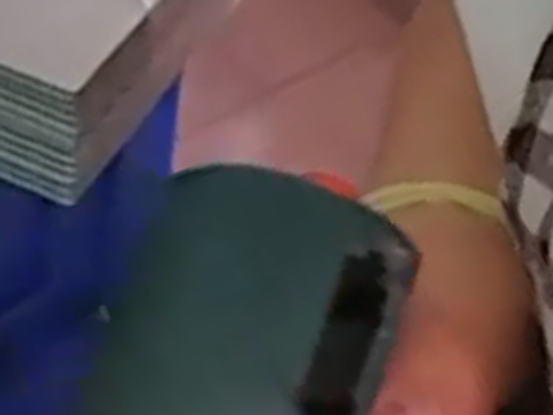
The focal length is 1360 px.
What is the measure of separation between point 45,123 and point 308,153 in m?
1.041

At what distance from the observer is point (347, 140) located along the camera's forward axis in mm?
1834

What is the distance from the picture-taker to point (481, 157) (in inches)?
15.21

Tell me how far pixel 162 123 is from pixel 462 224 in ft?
1.897

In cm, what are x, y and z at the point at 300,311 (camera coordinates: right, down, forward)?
(0.3, 1.5, 20.1)

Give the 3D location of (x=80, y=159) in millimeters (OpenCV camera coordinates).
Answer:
(-115, -28, 797)

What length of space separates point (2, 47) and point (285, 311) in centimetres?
61.8

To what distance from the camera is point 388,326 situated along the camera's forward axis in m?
0.216

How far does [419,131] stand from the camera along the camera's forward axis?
393 mm

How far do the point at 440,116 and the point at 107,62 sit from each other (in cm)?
42.2

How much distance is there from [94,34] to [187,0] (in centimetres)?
8.6

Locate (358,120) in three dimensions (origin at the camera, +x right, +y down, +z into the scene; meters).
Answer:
(0.109, -0.118, 1.858)

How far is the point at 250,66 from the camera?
1736 millimetres

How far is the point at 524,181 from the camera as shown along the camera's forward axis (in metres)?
0.254

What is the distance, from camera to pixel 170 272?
0.664ft

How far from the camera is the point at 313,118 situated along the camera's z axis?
1806 millimetres

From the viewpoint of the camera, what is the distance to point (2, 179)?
32.28 inches
